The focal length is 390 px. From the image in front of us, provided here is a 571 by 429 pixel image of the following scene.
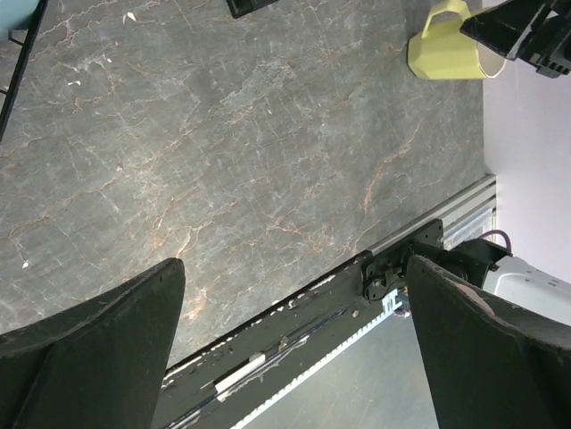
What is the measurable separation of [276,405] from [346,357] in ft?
0.433

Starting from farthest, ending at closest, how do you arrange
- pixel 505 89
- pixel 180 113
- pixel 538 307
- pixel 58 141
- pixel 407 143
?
pixel 505 89, pixel 407 143, pixel 538 307, pixel 180 113, pixel 58 141

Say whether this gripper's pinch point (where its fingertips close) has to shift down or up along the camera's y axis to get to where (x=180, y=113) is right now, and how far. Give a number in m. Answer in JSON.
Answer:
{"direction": "up", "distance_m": 0.115}

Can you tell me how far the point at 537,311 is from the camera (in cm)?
45.0

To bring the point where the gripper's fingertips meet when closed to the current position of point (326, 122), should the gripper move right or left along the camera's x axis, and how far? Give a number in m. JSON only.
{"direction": "right", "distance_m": 0.048}

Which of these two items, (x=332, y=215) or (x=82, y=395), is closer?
(x=82, y=395)

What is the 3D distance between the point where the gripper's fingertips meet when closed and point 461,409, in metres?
0.074

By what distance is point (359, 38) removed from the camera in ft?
1.590

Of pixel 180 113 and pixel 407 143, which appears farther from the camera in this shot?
pixel 407 143

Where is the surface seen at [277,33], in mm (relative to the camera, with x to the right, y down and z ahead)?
(-9, -194, 413)

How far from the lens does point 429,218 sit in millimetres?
651

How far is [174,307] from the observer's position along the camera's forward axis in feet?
0.448

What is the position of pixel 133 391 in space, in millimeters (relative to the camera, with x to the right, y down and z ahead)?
(-41, 47, 104)

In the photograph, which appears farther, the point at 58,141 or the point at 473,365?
the point at 58,141

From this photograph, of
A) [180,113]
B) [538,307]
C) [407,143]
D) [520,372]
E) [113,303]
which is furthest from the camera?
[407,143]

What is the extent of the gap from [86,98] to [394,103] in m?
0.396

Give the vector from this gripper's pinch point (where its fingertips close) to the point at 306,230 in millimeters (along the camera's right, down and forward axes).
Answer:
(24, 1, 340)

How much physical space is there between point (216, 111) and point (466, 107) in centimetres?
47.9

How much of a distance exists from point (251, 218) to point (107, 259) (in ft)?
0.500

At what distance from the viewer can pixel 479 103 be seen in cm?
68.6

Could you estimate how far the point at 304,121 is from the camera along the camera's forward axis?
0.456m

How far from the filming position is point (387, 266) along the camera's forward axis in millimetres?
589

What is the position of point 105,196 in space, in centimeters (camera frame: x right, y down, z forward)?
(-15.7, -1.6, 34.1)

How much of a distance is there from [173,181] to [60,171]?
9.5 centimetres

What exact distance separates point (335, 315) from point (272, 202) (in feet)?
0.674

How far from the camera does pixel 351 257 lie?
550 mm

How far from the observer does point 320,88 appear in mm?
461
